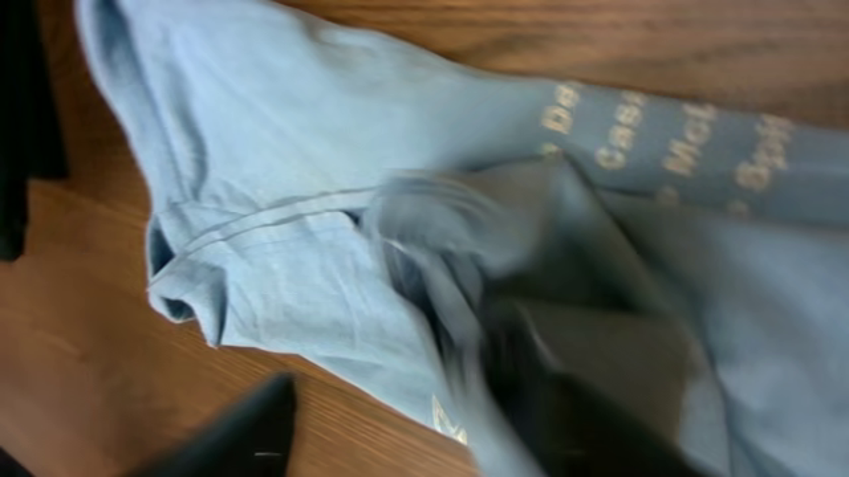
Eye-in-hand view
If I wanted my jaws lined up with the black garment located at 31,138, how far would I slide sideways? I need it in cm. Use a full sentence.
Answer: Measured sideways from the fingers, the position of the black garment located at 31,138 is 28.2cm left.
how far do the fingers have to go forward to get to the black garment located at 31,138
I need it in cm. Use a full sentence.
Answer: In the gripper's forward direction, the gap from the tips to the black garment located at 31,138 measures 23.5cm.
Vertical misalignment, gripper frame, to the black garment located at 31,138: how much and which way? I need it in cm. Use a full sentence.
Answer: From the hand camera's perspective, the black garment located at 31,138 is offset from the gripper centerline by 0.8cm up.
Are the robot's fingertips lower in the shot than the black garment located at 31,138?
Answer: Yes.
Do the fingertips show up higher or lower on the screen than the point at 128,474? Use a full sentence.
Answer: The fingertips are higher in the photo.
